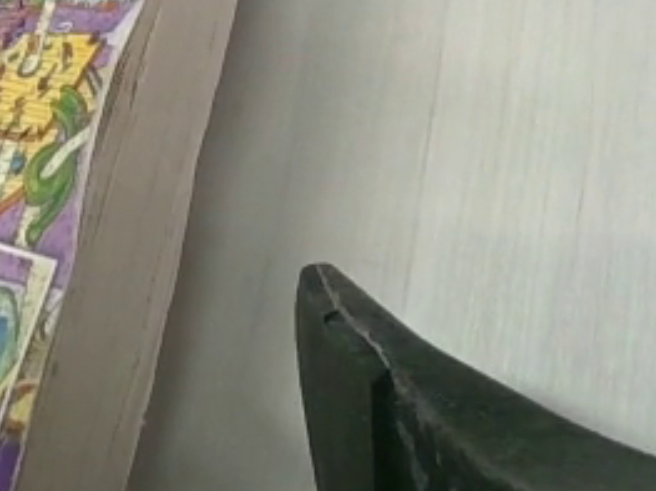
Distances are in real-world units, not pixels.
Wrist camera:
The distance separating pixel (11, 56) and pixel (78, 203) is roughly 45 mm.
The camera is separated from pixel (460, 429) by 87 mm.
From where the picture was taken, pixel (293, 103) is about 224 mm away.
